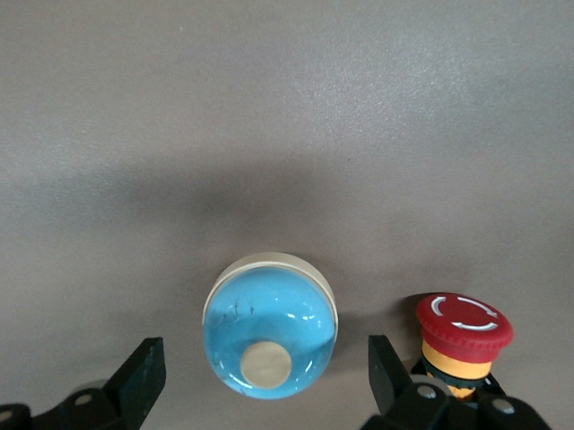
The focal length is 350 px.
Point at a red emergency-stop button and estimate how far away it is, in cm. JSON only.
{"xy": [463, 336], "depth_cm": 13.9}
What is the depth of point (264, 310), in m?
0.138
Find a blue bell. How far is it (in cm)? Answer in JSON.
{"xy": [271, 324], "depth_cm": 13.8}
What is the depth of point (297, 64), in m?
0.151
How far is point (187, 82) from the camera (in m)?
0.153
